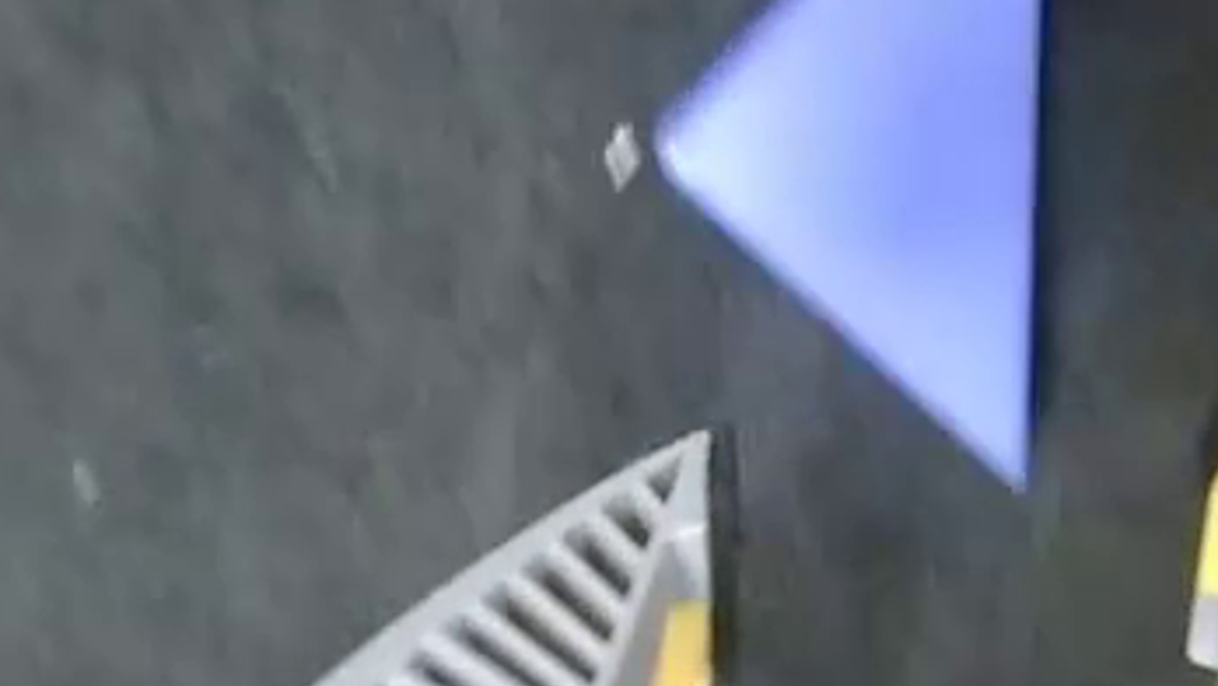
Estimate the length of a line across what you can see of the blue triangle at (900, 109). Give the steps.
True span ≈ 3.3 cm
Edge pixels: (678, 103), (1035, 114)
Span in the image = √((1035 - 678)² + (114 - 103)²) = 357 px
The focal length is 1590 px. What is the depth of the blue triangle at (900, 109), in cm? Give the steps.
Depth = focal length × true span / span in the image = 1590 × 3.3 / 357 = 14.7 cm
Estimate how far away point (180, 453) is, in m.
0.159
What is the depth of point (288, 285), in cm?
15.2
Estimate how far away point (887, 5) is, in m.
0.141
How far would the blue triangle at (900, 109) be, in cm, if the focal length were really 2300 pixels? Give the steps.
Depth = focal length × true span / span in the image = 2300 × 3.3 / 357 = 21.3 cm
